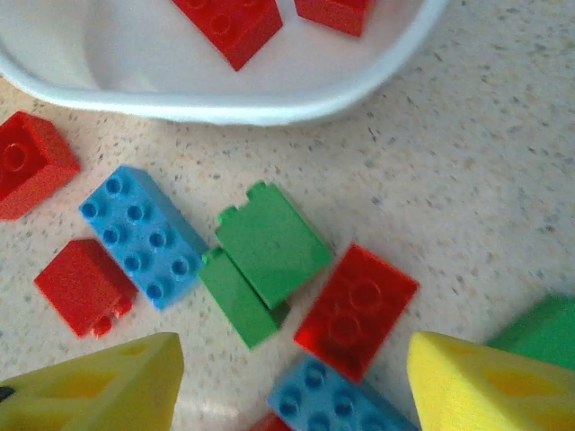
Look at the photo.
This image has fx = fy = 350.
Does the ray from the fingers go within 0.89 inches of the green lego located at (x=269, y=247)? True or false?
True.

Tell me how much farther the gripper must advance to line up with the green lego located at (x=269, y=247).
0.050 meters from the fingertips.

